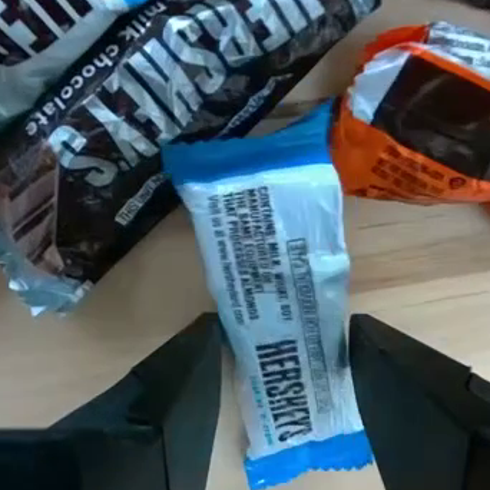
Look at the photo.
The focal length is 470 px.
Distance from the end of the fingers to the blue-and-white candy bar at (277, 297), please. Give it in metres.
0.020 m.
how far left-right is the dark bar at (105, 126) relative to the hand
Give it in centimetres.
Left: 3.3 cm.
